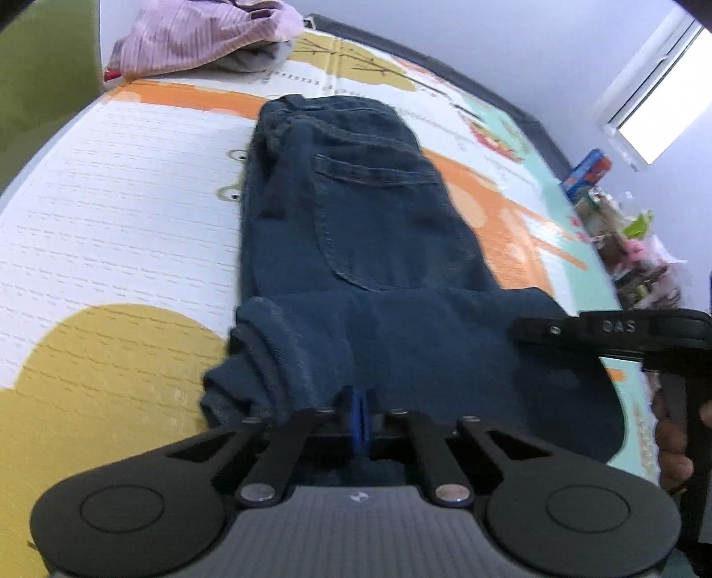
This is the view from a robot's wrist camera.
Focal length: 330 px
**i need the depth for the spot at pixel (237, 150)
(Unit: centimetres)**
~27.6 cm

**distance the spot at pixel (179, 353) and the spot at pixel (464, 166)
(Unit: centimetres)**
~44.3 cm

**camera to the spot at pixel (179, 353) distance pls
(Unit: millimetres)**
~173 mm

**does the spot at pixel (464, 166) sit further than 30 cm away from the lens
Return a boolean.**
true

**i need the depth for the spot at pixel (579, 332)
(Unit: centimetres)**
~18.3 cm

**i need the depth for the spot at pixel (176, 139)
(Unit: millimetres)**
~256 mm

